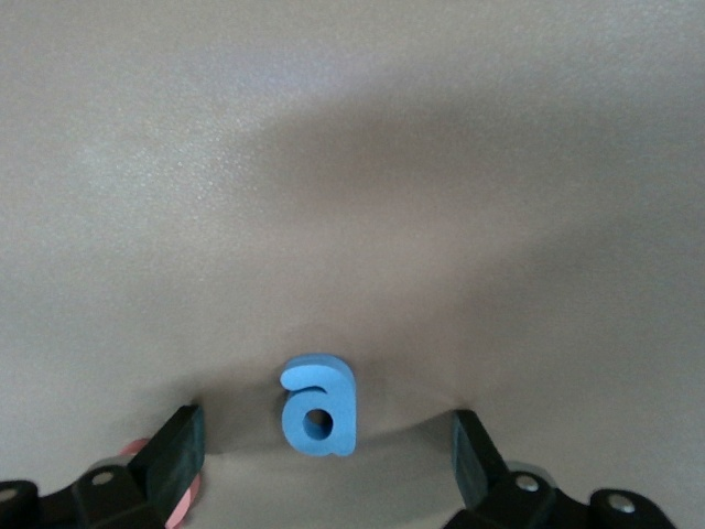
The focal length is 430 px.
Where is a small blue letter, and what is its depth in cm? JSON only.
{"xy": [320, 416], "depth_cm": 14.4}
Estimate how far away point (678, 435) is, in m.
0.142
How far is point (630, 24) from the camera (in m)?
0.112
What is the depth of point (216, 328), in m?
0.137
